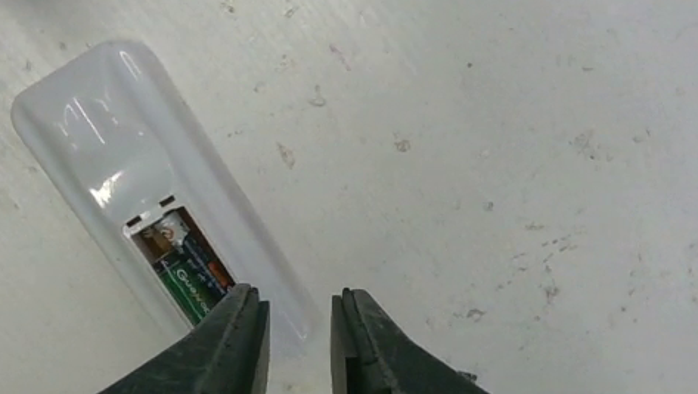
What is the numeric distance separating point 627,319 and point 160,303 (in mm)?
197

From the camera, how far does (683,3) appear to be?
0.839 feet

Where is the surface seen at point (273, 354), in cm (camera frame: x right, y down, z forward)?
(-3.1, 6.4, 25.8)

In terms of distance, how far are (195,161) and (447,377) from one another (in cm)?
15.7

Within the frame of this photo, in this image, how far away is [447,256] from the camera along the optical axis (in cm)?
26.1

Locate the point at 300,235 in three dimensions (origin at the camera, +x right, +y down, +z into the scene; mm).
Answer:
(-19, 15, 249)

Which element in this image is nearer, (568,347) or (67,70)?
(67,70)

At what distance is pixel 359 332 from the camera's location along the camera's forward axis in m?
0.112

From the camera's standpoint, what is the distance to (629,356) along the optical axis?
0.938 ft

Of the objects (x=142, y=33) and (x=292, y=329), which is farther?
(x=292, y=329)

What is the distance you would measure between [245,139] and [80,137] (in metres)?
0.059

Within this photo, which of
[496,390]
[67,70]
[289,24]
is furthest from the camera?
[496,390]

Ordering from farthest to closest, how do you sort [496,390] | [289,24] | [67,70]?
[496,390], [289,24], [67,70]

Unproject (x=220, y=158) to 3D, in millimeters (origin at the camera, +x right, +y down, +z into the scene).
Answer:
(-48, -14, 238)

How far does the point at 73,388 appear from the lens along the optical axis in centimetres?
24.7

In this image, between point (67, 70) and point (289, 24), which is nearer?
point (67, 70)

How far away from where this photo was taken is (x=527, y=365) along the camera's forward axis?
27.8 centimetres

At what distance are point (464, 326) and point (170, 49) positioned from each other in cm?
16.0

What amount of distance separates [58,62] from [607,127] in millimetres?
210

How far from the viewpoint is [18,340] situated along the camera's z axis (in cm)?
23.9

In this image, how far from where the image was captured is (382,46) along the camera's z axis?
0.239 meters

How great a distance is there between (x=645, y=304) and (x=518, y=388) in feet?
0.215

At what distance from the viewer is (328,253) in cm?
25.3
